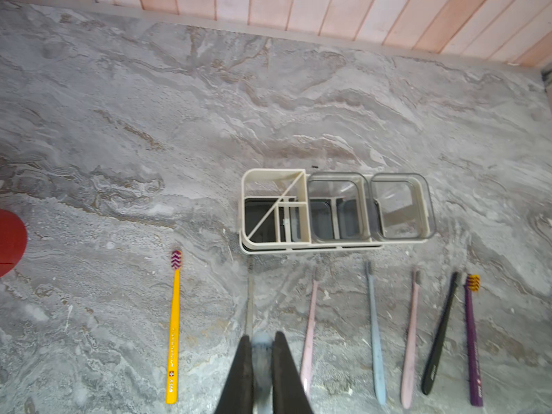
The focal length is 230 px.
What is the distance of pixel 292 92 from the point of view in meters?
0.423

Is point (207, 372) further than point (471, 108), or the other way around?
point (471, 108)

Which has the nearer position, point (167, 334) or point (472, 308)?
point (167, 334)

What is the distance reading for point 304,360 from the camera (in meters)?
0.319

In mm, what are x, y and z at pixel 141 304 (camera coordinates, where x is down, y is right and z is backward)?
(123, -183, -301)

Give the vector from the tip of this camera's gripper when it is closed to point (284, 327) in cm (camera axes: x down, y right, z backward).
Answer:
(10.9, 1.7, -23.4)

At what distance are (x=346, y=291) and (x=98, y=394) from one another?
0.351 metres

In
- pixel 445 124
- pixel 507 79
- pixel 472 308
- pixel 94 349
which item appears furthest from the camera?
pixel 507 79

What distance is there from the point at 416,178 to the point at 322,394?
0.965ft

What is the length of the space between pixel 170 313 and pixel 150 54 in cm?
39.8

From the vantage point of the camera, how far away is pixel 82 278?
294 millimetres

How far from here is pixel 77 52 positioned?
0.368m

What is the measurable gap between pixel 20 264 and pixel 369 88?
0.610m

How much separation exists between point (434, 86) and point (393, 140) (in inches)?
6.28

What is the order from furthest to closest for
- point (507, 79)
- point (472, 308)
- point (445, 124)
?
point (507, 79) > point (445, 124) > point (472, 308)

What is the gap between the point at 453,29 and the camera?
18.90 inches

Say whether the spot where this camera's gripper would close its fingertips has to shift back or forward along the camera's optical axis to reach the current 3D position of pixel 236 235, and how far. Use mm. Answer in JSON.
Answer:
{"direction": "forward", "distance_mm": 252}

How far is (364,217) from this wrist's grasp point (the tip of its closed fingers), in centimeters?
21.1

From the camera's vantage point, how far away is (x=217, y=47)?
0.418m

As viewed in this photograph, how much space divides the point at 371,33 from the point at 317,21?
11.4 cm

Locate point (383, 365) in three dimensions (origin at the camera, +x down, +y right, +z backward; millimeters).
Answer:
(212, 151, -336)

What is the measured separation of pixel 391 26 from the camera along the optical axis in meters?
0.468

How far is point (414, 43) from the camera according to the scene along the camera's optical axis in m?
0.501

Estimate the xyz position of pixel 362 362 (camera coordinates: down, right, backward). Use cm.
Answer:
(20.9, 12.3, -33.7)

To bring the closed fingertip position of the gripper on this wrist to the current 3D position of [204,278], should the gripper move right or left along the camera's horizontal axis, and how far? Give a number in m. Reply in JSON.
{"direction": "left", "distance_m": 0.097}

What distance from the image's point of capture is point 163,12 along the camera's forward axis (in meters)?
0.417

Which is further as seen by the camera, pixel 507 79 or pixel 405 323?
pixel 507 79
